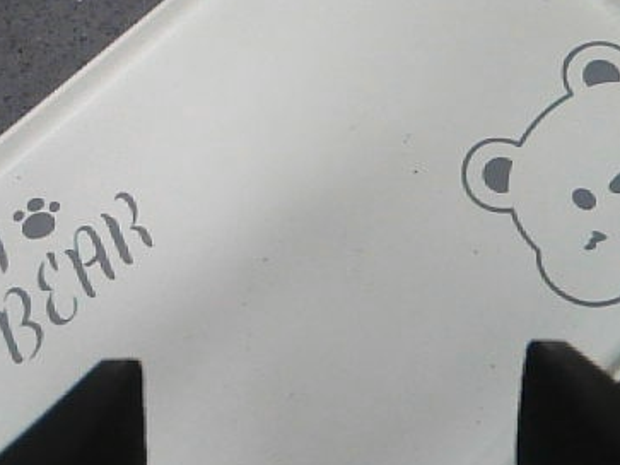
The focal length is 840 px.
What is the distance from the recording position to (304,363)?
361 millimetres

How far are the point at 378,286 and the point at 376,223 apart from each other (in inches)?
1.13

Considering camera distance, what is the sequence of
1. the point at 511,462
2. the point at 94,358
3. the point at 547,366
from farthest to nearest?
the point at 94,358 → the point at 511,462 → the point at 547,366

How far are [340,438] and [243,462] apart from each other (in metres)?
0.04

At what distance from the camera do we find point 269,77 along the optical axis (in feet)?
1.31

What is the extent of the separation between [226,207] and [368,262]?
69mm

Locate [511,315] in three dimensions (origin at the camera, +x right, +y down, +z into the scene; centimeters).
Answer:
(8.6, 3.5, 36.0)

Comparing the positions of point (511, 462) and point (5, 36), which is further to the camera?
point (5, 36)

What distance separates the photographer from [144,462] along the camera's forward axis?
121mm

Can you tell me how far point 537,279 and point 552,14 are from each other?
0.13 metres

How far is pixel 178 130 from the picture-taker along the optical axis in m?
0.40

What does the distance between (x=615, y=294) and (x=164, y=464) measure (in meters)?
0.20

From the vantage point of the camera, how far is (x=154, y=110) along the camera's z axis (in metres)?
0.40

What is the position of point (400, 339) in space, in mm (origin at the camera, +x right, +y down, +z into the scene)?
(38, 45, 361)

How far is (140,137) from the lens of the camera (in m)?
0.40

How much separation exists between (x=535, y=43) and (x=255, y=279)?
171mm

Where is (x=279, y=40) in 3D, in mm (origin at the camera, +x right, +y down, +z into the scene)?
(-15, -93, 404)

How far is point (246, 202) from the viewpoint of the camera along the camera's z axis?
0.38m

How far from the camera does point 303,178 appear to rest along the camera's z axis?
1.261 feet

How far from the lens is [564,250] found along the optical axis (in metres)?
0.37

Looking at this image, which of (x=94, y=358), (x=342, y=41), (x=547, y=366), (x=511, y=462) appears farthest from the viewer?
(x=342, y=41)

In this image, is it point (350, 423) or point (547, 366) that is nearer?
point (547, 366)

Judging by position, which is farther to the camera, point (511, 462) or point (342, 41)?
point (342, 41)
